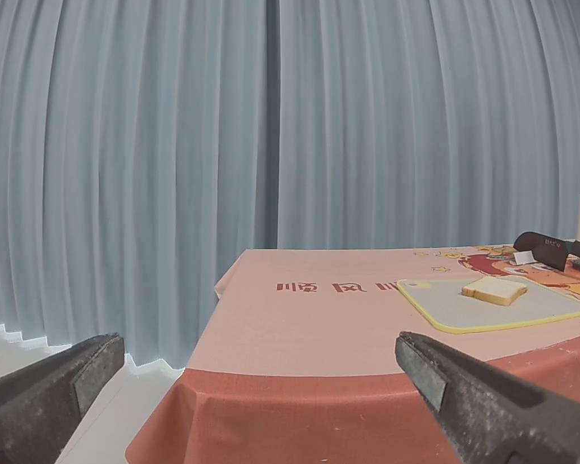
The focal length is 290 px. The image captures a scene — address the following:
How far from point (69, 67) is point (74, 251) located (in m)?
0.989

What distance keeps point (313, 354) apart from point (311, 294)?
6.91 inches

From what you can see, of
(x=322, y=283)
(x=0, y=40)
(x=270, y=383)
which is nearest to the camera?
(x=270, y=383)

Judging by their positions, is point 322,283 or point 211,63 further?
point 211,63

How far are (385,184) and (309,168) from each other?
360 mm

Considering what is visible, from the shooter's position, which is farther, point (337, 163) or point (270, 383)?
point (337, 163)

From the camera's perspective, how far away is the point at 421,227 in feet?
4.378

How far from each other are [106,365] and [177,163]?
1.283m

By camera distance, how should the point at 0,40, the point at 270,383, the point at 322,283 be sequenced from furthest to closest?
the point at 0,40 > the point at 322,283 > the point at 270,383

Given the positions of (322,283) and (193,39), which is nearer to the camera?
(322,283)

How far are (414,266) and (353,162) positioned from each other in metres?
0.809

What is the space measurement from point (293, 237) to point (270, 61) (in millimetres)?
809

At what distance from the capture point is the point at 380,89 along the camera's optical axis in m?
1.247

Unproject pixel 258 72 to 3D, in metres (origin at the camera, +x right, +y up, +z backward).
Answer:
(-0.127, 0.704, -1.174)

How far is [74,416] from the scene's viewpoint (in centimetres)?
6.5

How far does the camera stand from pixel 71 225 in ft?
4.080

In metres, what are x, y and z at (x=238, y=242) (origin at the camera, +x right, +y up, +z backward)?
(-0.226, -0.049, -1.279)

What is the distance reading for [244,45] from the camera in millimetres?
1163

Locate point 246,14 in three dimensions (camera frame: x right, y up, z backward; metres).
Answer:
(-0.180, 1.021, -1.141)

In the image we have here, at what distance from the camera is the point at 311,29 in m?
1.185

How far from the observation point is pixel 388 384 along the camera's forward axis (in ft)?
0.750

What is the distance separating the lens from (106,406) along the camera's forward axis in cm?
104.1

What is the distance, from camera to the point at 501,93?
4.167 ft
